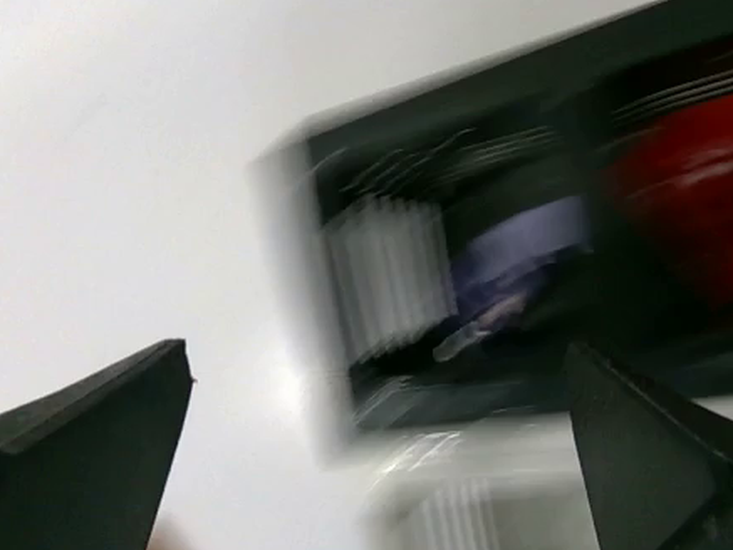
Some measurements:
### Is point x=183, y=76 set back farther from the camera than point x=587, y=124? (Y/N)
Y

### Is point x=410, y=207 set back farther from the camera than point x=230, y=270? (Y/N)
N

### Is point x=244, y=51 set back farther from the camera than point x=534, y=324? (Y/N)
Y

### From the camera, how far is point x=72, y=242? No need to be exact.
47 cm

